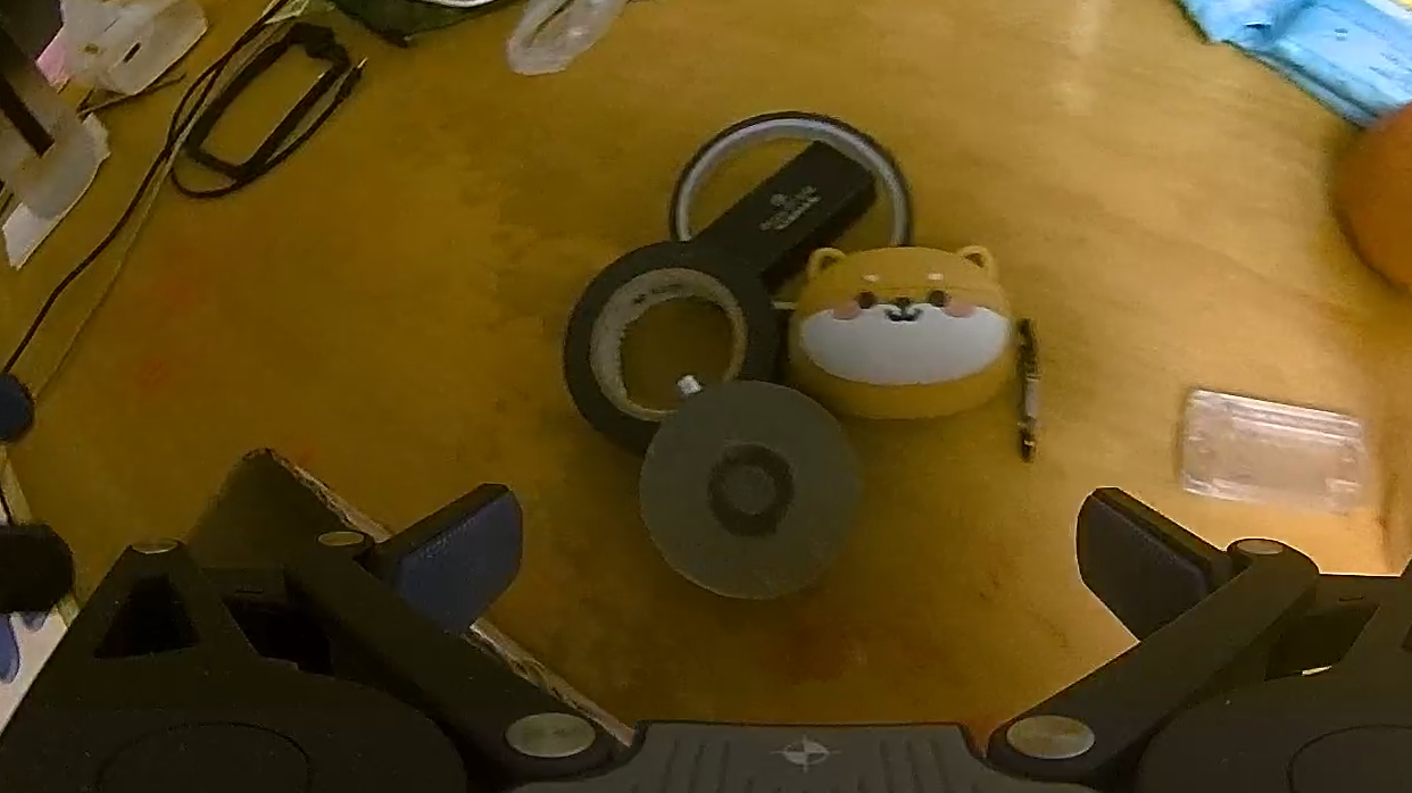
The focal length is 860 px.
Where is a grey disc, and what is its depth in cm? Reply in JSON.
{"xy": [749, 486], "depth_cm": 22.0}
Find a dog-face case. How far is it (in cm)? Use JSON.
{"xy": [906, 328], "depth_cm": 24.7}
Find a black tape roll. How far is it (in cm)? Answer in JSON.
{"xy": [669, 348], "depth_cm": 29.7}
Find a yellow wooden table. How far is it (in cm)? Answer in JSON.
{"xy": [1041, 92], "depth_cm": 35.8}
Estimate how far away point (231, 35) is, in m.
0.490
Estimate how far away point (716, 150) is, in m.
0.324
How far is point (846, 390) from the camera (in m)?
0.251
